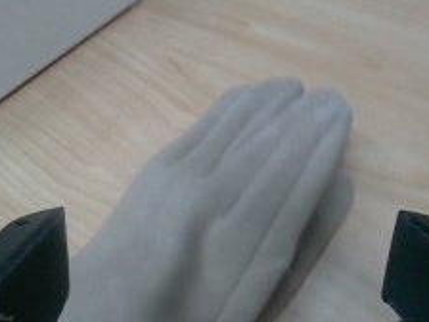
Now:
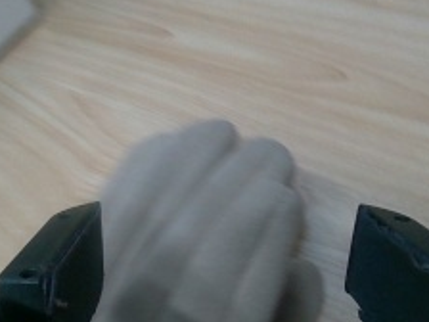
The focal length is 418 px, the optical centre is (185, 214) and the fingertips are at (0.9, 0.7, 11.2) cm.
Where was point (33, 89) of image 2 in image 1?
[136, 51]
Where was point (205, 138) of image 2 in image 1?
[279, 89]
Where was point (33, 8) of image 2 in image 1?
out of view
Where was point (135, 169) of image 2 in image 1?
[220, 111]
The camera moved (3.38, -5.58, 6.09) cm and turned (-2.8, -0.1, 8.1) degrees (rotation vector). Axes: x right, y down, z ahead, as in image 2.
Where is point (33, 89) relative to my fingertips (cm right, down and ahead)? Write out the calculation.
Same point in image 1: (136, 51)
Lens distortion: small
Corrected for the turn = (136, 51) rotated by (2.8, 0.1, -8.1) degrees = (111, 36)
Parallax in x = 111 - 33 = 78 px
Pixels from centre = 111 - 185 = -74 px
Depth = (focal length * move right - pixels from centre * move ahead) / parallax = (418 * 3.38 - (-74) * 6.09) / 78 = (1412.84 - (-450.66)) / 78 = 1863.5 / 78 = 23.9 cm
Right of the camera = (x - centre x) * depth / focal length = (33 - 185) * 23.9 / 418 = -8.7 cm
Down from the camera = (y - centre y) * depth / focal length = (89 - 214) * 23.9 / 418 = -7.1 cm
From the fingertips = (right, down, depth) - fingertips = (-8.7, -7.1, 23.9) - (0.9, 0.7, 11.2) = (-9.6, -7.8, 12.7) cm
Between the fingers? no
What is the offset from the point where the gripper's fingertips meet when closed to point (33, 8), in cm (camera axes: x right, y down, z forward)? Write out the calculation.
Same point in image 1: out of view, so can't triangulate
Depth ~ 26.1 cm
Right of the camera ~ -9.6 cm
Down from the camera ~ -13.0 cm
From the fingertips = (right, down, depth) - fingertips = (-9.6, -13.0, 26.1) - (0.9, 0.7, 11.2) = (-10.5, -13.7, 14.9) cm
Between the fingers? no
